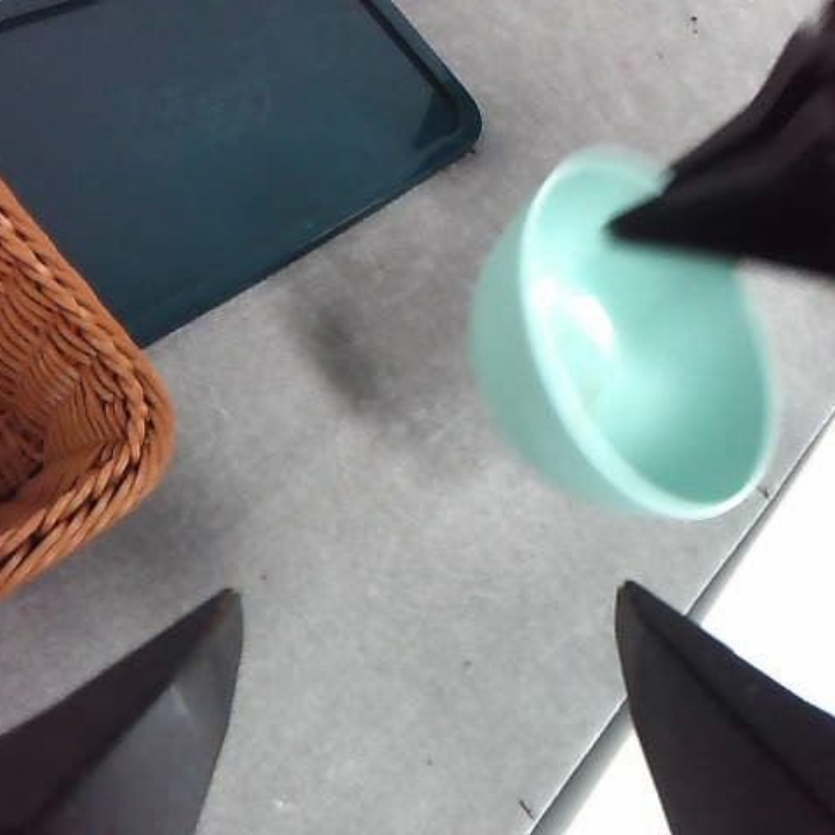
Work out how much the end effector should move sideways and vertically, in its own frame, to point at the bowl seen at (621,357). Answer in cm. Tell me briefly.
Move the gripper 7.9 cm right and 2.2 cm down.
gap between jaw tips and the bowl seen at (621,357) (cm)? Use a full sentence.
The straight-line distance between the gripper tips and the bowl seen at (621,357) is 23.2 cm.
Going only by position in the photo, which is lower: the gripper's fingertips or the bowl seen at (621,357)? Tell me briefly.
The gripper's fingertips are lower in the photo.
